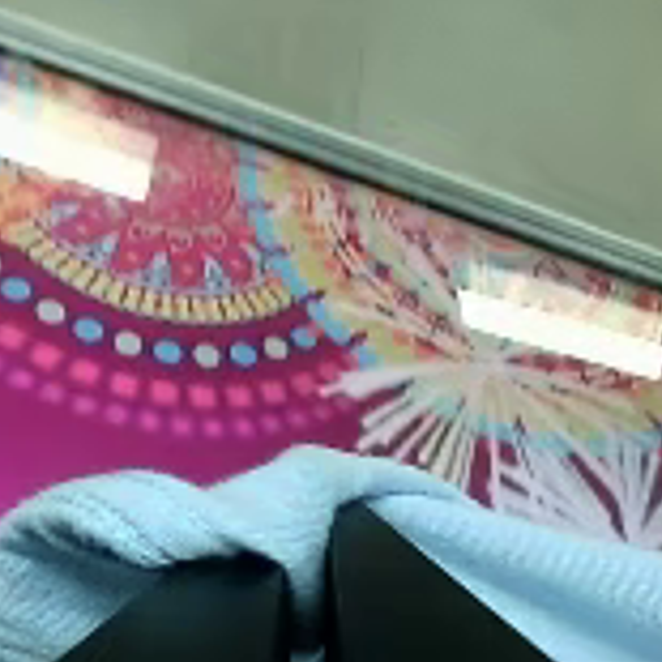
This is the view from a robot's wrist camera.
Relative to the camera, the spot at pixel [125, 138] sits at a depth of 99.4 centimetres.
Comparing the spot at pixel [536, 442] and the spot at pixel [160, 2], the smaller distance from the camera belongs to the spot at pixel [536, 442].
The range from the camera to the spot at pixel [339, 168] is 110.2 centimetres.
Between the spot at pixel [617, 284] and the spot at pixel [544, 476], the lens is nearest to the spot at pixel [544, 476].
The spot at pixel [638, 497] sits 96.7 centimetres from the camera.
